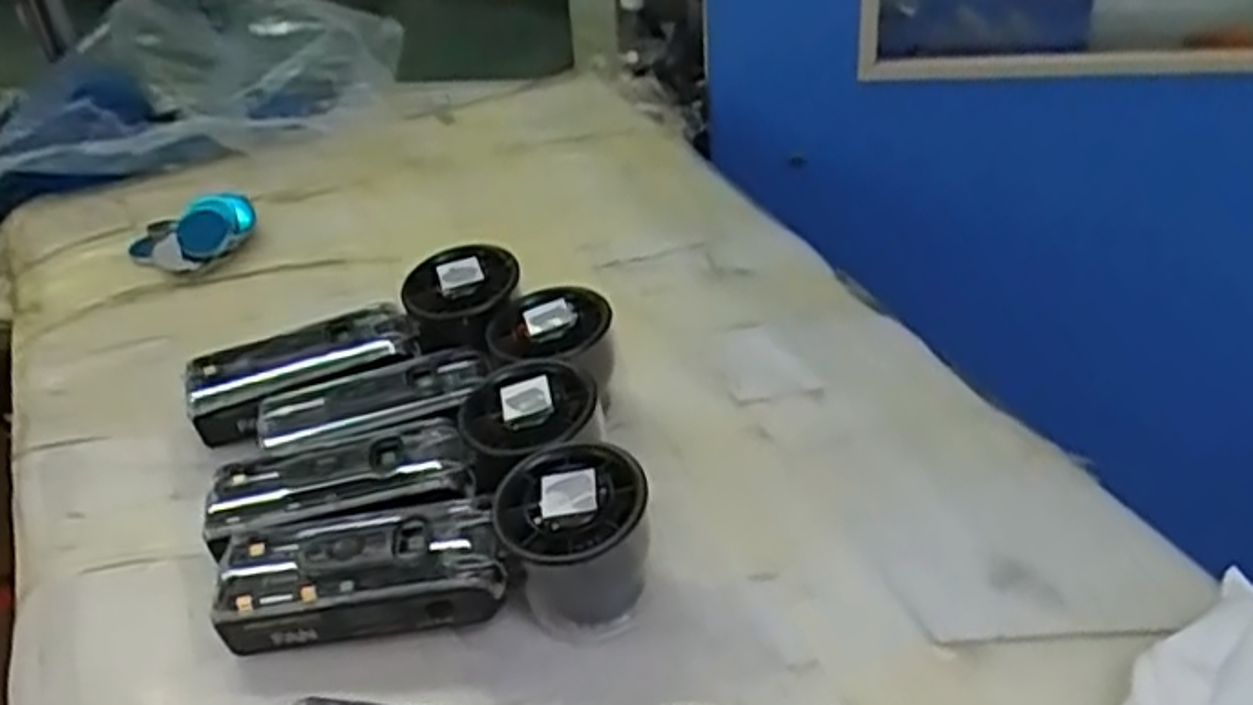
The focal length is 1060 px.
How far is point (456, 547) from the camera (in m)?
0.387
